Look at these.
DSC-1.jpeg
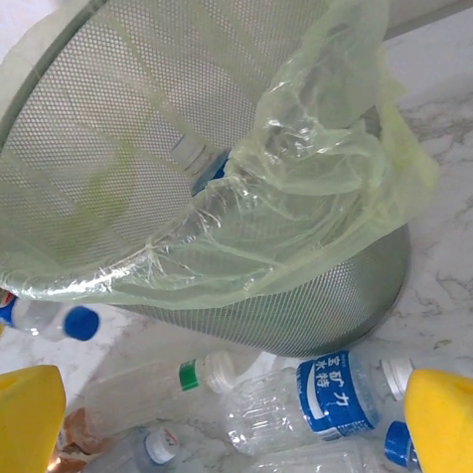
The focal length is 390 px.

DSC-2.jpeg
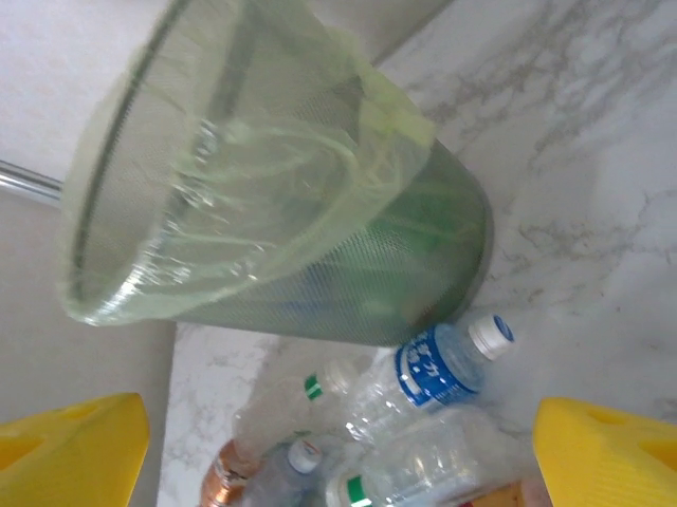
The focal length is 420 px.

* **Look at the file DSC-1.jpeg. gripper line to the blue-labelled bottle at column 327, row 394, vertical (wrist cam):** Down by 16 cm
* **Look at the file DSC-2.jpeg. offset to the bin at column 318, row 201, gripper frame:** Left by 1 cm, up by 1 cm, forward by 15 cm
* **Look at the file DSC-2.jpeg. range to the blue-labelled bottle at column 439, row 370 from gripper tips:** 24 cm
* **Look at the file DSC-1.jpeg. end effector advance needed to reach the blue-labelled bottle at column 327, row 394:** 15 cm
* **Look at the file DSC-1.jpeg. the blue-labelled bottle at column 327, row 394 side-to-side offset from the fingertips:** Right by 7 cm
